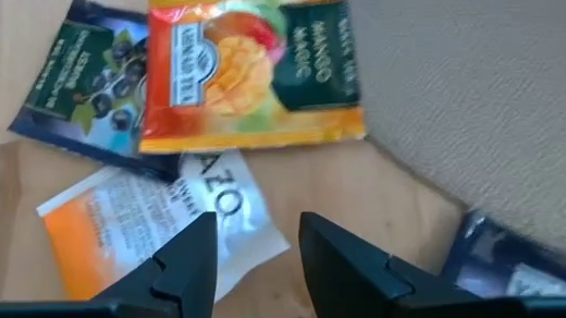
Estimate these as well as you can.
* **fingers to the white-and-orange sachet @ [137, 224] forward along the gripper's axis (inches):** 0.7
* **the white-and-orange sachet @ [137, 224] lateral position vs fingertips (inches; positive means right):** -1.8
